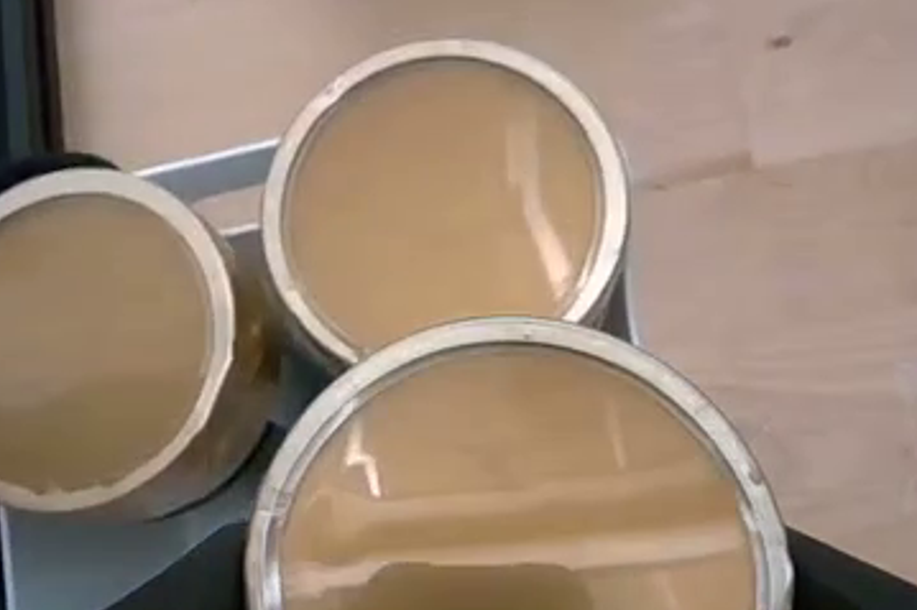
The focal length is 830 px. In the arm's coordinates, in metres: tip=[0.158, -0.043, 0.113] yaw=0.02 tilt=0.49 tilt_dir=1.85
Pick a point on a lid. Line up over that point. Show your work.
Lid: pixel (519, 557)
Where the gripper would land: (491, 560)
Gap right in the image ~ 0.004 m
Gap up in the image ~ 0.002 m
Image right, in the arm's axes = (cos(yaw), sin(yaw)) = (cos(0.02), sin(0.02)) = (1.000, 0.020)
Image up, in the arm's axes = (-sin(yaw), cos(yaw)) = (-0.020, 1.000)
Move = gap right * image right + gap up * image up = 0.004 * (1.000, 0.020) + 0.002 * (-0.020, 1.000) = (0.004, 0.002) m
Target = tip + move = (0.158, -0.043) + (0.004, 0.002) = (0.162, -0.041) m
Distance to move = sqrt(0.004**2 + 0.002**2) = 0.004 m
Lined up before the move (within 0.02 m)? 0.004 < 0.02, so yes
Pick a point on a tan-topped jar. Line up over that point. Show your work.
Tan-topped jar: pixel (93, 356)
Where the gripper would land: (491, 560)
Gap right in the image ~ -0.065 m
Gap up in the image ~ 0.032 m
Image right, in the arm's axes = (cos(yaw), sin(yaw)) = (cos(0.02), sin(0.02)) = (1.000, 0.020)
Image up, in the arm's axes = (-sin(yaw), cos(yaw)) = (-0.020, 1.000)
Move = gap right * image right + gap up * image up = -0.065 * (1.000, 0.020) + 0.032 * (-0.020, 1.000) = (-0.066, 0.031) m
Target = tip + move = (0.158, -0.043) + (-0.066, 0.031) = (0.092, -0.012) m
Distance to move = sqrt((-0.066)**2 + 0.031**2) = 0.073 m
Lined up before the move (within 0.02 m)? 0.073 >= 0.02, so no
